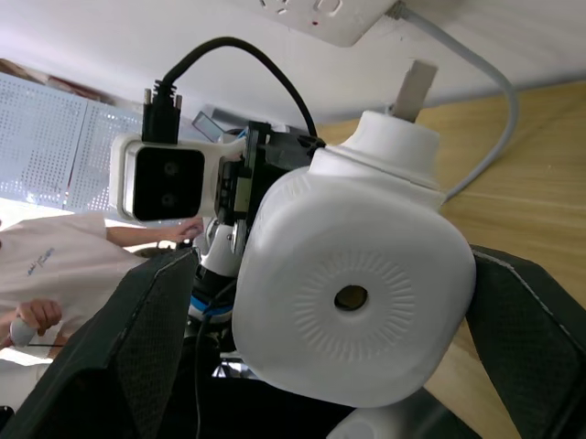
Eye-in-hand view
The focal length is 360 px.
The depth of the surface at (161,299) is 0.07 meters.
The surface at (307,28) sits 0.27 meters from the camera.
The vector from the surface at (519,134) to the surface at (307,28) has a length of 0.21 meters.
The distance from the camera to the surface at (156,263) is 0.08 meters.
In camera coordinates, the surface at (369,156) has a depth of 0.08 meters.
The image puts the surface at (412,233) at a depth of 0.08 meters.
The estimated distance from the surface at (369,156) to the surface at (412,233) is 0.02 meters.
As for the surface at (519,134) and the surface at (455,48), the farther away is the surface at (519,134).
